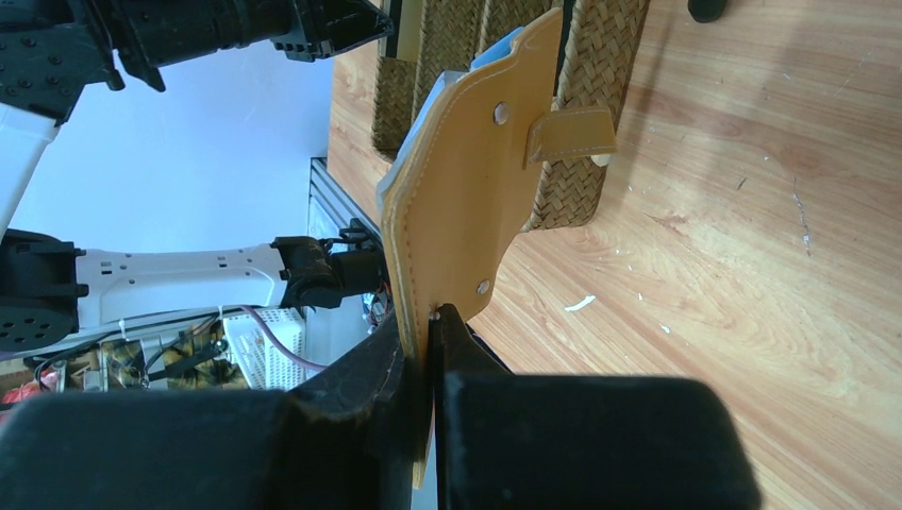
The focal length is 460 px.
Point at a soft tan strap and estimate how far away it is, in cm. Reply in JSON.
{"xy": [571, 133], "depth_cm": 17.6}
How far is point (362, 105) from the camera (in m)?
0.642
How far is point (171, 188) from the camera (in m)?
0.740
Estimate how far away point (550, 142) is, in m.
0.174
